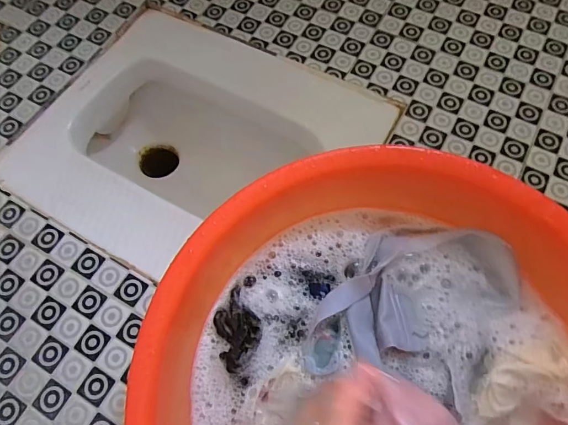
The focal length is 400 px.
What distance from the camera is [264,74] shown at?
0.644m

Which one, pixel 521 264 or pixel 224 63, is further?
pixel 224 63

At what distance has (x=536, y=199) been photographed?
1.318ft

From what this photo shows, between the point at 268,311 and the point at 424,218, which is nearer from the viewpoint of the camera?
the point at 268,311

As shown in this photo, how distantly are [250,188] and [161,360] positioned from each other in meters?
0.180

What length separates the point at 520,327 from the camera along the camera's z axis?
42.8 cm

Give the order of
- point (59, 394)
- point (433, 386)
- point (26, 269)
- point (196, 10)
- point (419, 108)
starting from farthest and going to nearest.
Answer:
point (196, 10)
point (419, 108)
point (26, 269)
point (59, 394)
point (433, 386)

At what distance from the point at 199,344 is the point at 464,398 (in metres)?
0.271

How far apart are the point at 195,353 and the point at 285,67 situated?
460 millimetres

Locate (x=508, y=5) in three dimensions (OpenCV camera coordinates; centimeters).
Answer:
(38.3, -35.4, 69.3)

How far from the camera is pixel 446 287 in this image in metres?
0.449

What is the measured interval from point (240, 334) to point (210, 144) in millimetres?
447

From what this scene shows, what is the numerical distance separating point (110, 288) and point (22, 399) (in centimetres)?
15.1

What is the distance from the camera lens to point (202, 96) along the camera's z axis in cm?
73.8

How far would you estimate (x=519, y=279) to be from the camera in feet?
1.434

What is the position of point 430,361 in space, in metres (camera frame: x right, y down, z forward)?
(0.150, 0.153, 0.415)

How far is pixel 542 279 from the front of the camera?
430 millimetres

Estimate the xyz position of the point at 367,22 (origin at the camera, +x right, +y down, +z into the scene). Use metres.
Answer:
(0.143, -0.327, 0.693)

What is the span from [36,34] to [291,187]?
23.40 inches

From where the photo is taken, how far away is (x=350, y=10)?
0.706m

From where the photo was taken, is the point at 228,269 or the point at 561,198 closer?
the point at 228,269

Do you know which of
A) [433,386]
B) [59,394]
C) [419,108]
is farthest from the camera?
[419,108]

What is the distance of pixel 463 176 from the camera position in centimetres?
42.7
